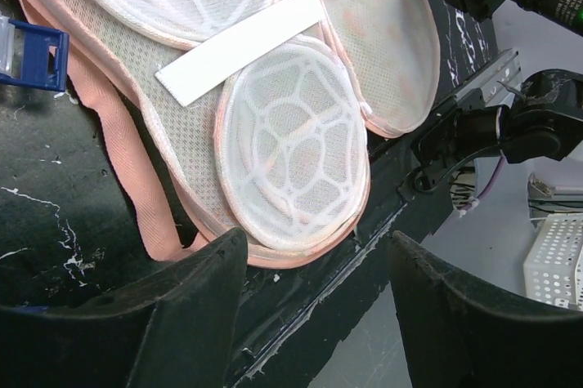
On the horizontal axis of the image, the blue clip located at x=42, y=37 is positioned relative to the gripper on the left.
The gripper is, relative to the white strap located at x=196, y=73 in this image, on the right.
